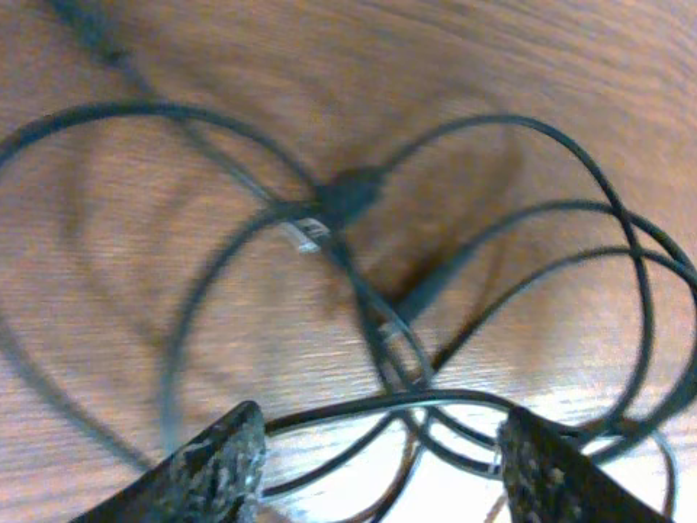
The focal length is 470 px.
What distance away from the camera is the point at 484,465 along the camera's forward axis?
0.616 feet

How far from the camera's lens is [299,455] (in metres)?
0.159

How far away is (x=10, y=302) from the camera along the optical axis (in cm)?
12.7

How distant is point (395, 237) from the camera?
0.534ft

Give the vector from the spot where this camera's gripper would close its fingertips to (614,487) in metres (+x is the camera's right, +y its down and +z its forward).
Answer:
(0.027, -0.004, -0.035)

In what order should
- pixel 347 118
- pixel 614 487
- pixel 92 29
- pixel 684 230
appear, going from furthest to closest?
pixel 684 230, pixel 347 118, pixel 92 29, pixel 614 487

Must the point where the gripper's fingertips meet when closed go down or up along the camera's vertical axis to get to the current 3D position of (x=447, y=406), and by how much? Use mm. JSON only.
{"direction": "down", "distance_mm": 22}

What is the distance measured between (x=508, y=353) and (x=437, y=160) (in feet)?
0.273

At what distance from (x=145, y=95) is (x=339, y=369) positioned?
0.100m

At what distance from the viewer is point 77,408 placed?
0.135m

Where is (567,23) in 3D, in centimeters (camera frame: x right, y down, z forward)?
(8.6, -9.4, 17.8)

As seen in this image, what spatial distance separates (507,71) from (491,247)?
66 mm

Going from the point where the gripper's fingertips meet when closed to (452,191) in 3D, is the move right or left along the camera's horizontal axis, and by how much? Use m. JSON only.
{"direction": "right", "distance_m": 0.030}

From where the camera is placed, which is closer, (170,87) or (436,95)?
(170,87)

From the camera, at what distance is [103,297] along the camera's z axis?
0.440 feet

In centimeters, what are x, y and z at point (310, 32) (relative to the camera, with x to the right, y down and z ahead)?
(-1.1, -7.0, 14.5)

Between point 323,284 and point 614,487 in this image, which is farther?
point 323,284

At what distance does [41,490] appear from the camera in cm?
13.4

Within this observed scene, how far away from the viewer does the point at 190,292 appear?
0.466ft

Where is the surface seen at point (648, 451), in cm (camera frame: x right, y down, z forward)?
(15.3, 9.7, 22.5)

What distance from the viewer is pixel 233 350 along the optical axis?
14.8 cm

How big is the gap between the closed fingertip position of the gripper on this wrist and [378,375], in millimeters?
72

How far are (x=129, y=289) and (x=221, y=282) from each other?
0.95 inches

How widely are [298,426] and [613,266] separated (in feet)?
0.499

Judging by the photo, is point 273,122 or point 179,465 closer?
point 179,465

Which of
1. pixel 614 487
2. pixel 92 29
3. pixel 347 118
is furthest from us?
pixel 347 118
